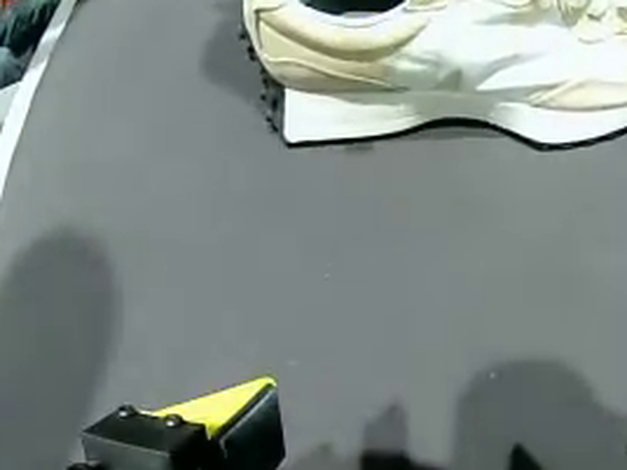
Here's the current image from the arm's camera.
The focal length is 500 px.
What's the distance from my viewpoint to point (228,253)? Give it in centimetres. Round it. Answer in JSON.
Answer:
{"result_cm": 28}
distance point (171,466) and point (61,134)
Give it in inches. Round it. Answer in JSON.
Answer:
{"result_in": 15}
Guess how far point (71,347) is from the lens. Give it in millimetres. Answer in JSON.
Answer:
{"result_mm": 283}
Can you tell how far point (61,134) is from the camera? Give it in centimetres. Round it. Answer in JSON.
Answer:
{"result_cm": 37}
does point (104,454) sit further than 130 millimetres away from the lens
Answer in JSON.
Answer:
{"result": false}
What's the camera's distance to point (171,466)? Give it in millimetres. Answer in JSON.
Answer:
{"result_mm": 73}
